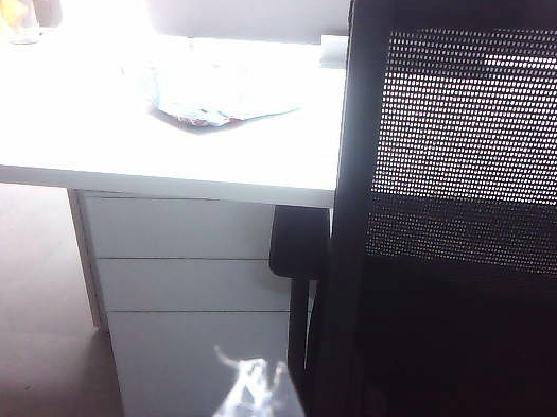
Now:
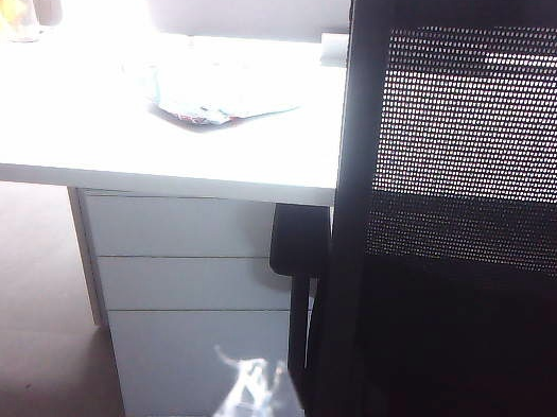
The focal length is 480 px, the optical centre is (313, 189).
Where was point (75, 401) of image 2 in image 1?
[75, 403]
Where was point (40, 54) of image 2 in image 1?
[40, 56]
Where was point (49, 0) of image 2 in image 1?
[49, 2]
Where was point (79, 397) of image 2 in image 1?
[78, 398]
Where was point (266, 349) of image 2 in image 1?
[266, 350]
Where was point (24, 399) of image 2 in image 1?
[24, 400]
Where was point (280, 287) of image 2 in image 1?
[280, 288]
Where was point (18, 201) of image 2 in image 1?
[18, 202]
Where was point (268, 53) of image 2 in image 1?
[268, 55]
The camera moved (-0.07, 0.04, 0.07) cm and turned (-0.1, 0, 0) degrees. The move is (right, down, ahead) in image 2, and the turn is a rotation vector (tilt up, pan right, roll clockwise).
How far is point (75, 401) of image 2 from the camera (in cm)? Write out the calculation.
Match in image 1: (75, 403)
Lens distortion: small
Corrected for the turn = (75, 403) rotated by (0.1, 0, 0) degrees = (75, 402)
Parallax in y = 402 - 401 = 1 px, too small to triangulate
Depth ≈ 125.5 cm
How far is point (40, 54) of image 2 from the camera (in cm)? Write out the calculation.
Match in image 1: (40, 56)
Lens distortion: small
Corrected for the turn = (40, 56) rotated by (0.1, 0, 0) degrees = (40, 55)
Parallax in y = 55 - 54 = 1 px, too small to triangulate
Depth ≈ 107.7 cm
